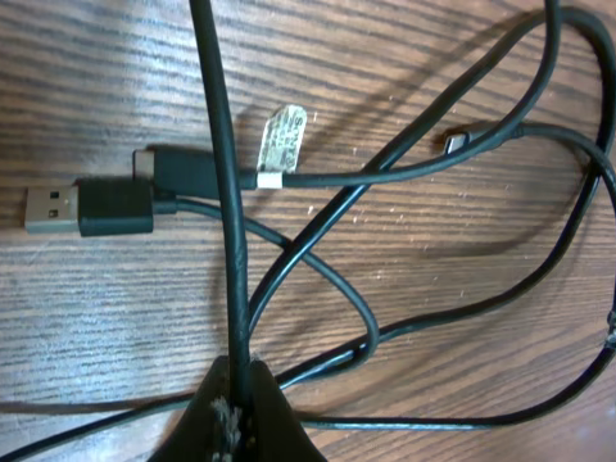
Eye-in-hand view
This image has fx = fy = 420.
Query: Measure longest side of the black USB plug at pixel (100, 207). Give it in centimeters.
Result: 3.1 cm
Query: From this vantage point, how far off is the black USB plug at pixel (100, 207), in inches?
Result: 4.0 in
